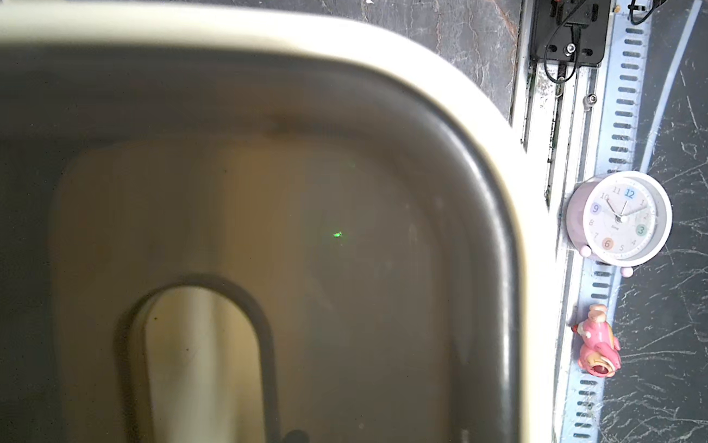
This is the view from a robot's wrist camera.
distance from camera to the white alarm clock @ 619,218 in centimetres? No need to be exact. 32 cm.
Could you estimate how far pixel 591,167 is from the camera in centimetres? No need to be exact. 34 cm.
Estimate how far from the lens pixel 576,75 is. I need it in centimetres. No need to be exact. 34 cm.
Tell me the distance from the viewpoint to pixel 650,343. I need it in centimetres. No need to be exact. 34 cm.
